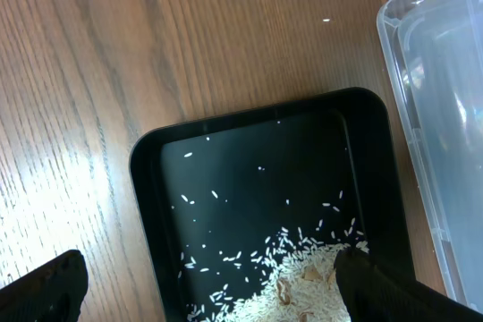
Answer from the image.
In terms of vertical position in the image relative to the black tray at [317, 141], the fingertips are further down.
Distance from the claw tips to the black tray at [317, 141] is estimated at 0.184 metres.
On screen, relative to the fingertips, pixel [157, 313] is lower.
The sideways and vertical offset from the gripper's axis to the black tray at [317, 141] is 0.092 metres to the right and 0.021 metres down.
